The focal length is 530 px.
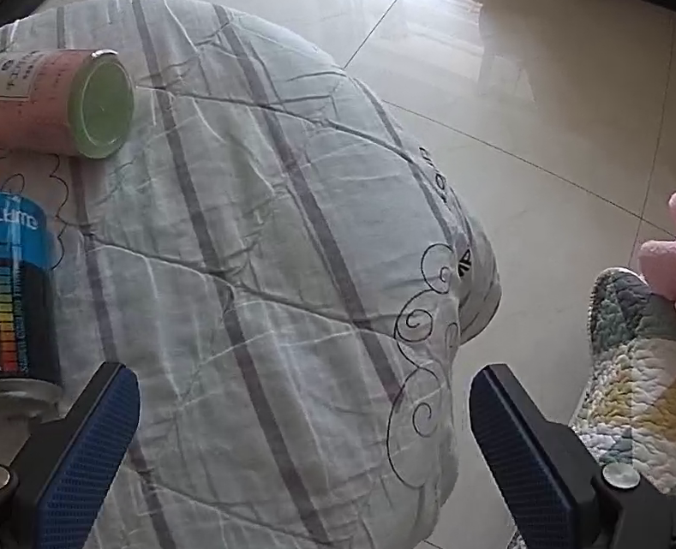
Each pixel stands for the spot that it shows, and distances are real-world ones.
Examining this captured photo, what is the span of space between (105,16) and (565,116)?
3.543 ft

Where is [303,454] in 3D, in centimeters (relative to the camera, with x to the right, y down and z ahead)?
(-1.5, 8.3, 23.3)

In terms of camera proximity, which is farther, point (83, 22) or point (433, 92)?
point (433, 92)

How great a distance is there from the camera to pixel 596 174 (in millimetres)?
1073

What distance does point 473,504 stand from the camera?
33.72 inches

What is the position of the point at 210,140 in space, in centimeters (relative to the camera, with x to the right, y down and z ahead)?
(-7.5, -7.9, 29.9)

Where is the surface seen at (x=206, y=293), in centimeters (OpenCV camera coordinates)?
(-6.7, 1.0, 26.5)

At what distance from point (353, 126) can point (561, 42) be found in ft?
4.001

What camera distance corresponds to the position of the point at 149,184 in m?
0.292

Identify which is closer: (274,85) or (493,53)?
(274,85)

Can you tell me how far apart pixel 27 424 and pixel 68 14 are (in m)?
0.333

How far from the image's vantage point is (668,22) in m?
1.241

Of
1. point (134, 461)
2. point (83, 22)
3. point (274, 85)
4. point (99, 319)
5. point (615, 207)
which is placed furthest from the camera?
point (615, 207)

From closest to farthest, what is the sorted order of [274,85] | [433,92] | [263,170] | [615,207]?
1. [263,170]
2. [274,85]
3. [615,207]
4. [433,92]

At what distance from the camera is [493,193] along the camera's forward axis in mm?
1076

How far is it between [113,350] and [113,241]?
6.5 centimetres

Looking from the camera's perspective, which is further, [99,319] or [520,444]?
[99,319]

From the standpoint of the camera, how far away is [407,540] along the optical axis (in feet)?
0.778

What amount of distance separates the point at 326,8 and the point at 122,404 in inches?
56.39

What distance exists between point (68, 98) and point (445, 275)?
0.226 meters

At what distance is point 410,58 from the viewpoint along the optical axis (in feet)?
4.039

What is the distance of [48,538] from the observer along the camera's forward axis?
0.068 meters

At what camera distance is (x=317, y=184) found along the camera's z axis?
0.921 feet
